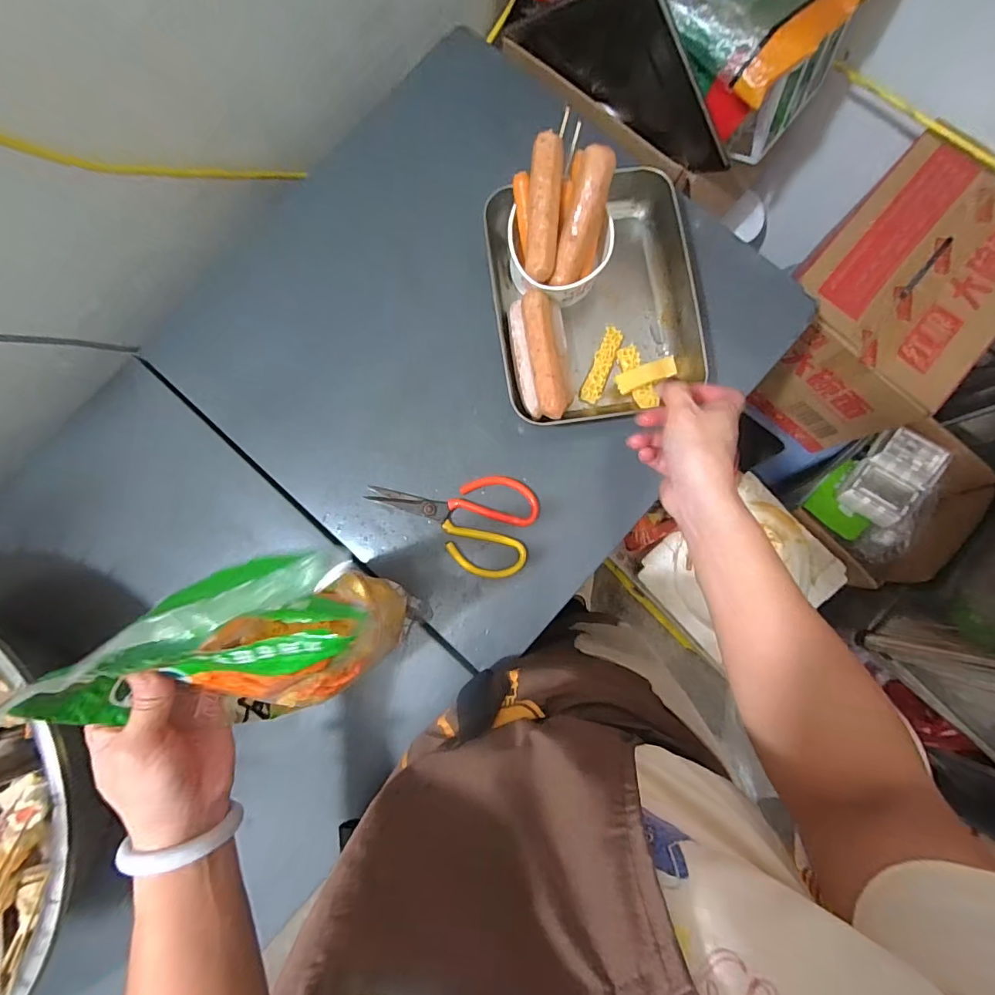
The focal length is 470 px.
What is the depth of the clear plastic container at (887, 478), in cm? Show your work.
Edges: (923, 437), (864, 519)
Physical size: about 19.8 cm
Size in the image = sqrt((923 - 864)^2 + (519 - 437)^2) = 101 px
Distance = focal length * physical size / size in the image = 470 * 19.8 / 101 = 92.1 cm
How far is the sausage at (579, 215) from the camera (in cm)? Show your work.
Edges: (596, 144), (571, 284)
Physical size: about 13.4 cm
Size in the image = sqrt((596 - 571)^2 + (284 - 144)^2) = 142 px
Distance = focal length * physical size / size in the image = 470 * 13.4 / 142 = 44.4 cm
